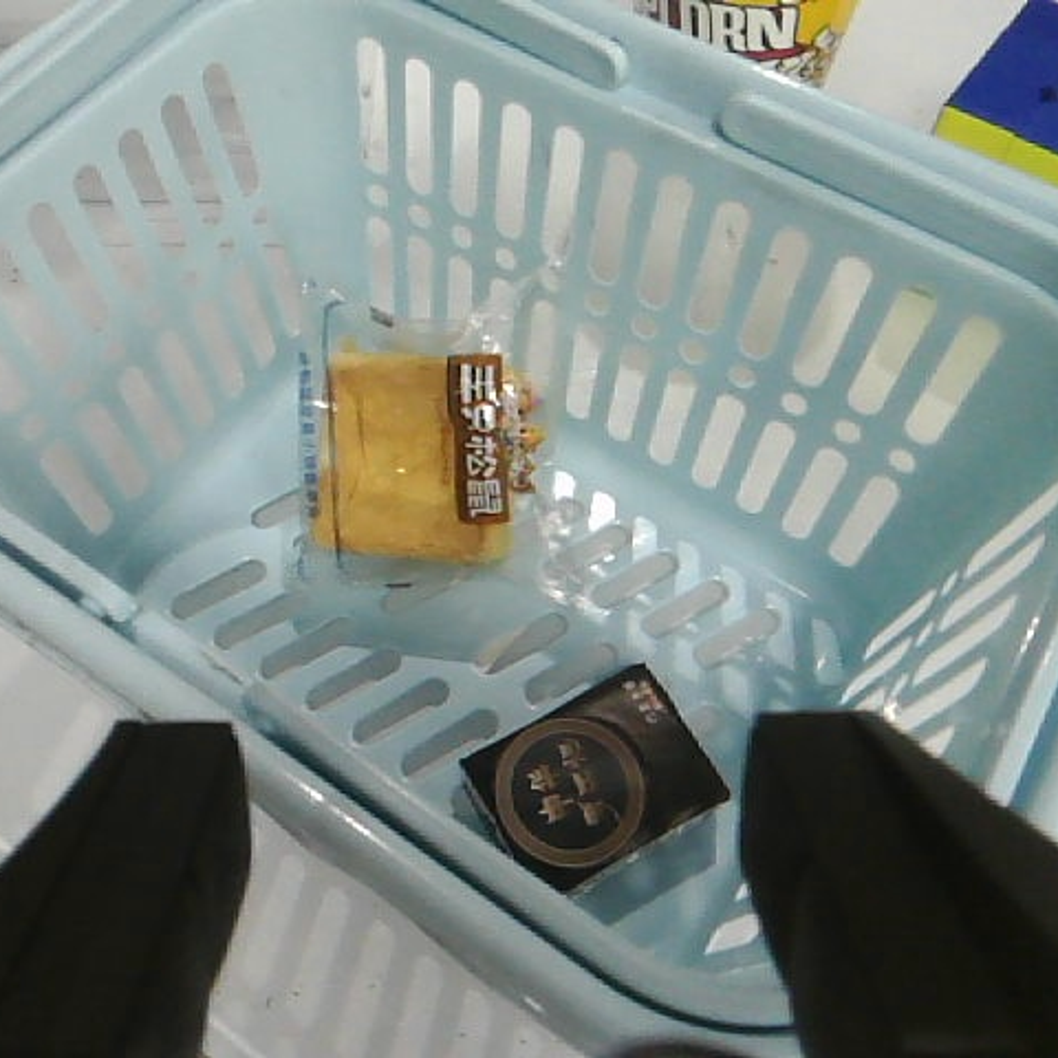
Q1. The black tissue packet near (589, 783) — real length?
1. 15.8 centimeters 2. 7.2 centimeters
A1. 2

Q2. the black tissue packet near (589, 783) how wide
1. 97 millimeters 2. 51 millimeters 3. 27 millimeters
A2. 2

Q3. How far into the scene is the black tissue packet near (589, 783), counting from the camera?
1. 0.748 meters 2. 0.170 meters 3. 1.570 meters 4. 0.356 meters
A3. 4

